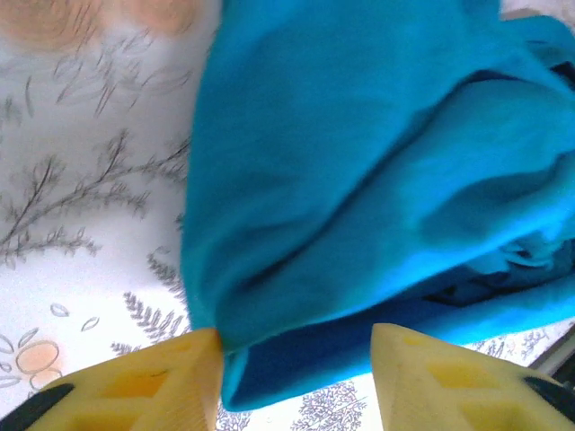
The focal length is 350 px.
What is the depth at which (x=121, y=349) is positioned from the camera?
143mm

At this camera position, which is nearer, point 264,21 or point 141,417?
point 141,417

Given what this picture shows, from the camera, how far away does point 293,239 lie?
0.122 metres

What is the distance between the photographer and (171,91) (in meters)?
0.142

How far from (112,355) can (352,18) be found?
0.172 m

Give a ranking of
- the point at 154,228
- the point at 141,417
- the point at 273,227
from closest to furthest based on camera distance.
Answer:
the point at 141,417 < the point at 273,227 < the point at 154,228

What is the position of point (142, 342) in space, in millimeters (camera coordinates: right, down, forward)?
(-63, 54, 148)

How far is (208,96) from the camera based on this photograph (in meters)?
0.140

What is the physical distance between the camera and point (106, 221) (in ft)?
0.443

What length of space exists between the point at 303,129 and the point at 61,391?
0.106m

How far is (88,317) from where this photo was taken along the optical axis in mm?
136

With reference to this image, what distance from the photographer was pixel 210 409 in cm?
8.4

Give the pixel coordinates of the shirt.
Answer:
(359, 180)

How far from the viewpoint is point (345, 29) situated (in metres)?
0.145

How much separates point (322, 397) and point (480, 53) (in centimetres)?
21.3

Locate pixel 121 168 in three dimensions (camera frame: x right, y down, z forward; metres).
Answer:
(-0.066, -0.019, 0.136)

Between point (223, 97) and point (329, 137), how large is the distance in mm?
45
